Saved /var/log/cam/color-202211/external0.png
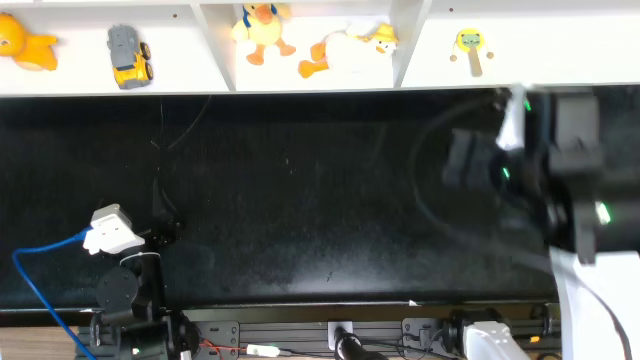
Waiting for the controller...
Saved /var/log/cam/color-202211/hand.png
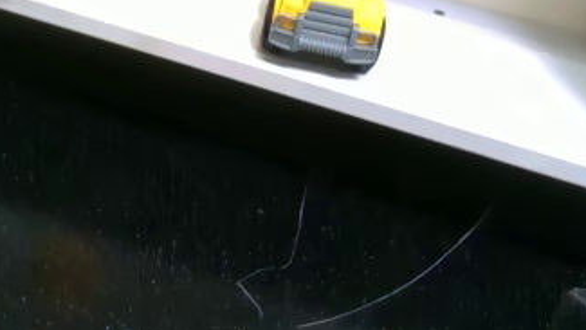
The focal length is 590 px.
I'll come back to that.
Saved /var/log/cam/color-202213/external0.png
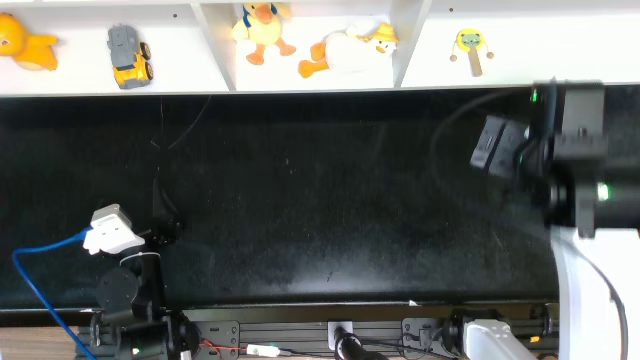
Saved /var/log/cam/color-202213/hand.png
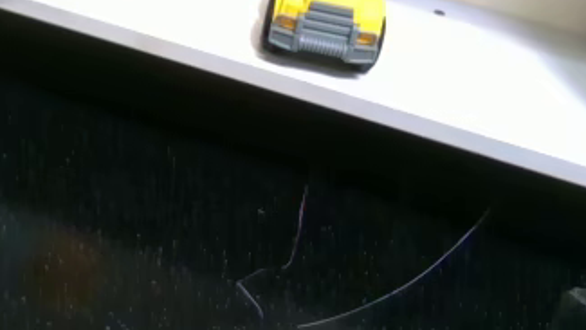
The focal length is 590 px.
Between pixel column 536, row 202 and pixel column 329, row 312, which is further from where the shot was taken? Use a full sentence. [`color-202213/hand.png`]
Out of pixel column 329, row 312 and pixel column 536, row 202, the one further from the camera is pixel column 536, row 202.
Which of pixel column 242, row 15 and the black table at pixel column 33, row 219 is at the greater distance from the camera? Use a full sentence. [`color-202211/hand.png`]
Of the pair pixel column 242, row 15 and the black table at pixel column 33, row 219, the one farther out is pixel column 242, row 15.
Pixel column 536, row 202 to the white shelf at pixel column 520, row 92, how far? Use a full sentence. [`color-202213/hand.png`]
The 3D distance between pixel column 536, row 202 and the white shelf at pixel column 520, row 92 comes to 10.7 cm.
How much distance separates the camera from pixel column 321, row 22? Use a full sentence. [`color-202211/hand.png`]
The estimated depth of pixel column 321, row 22 from the camera is 28.9 cm.
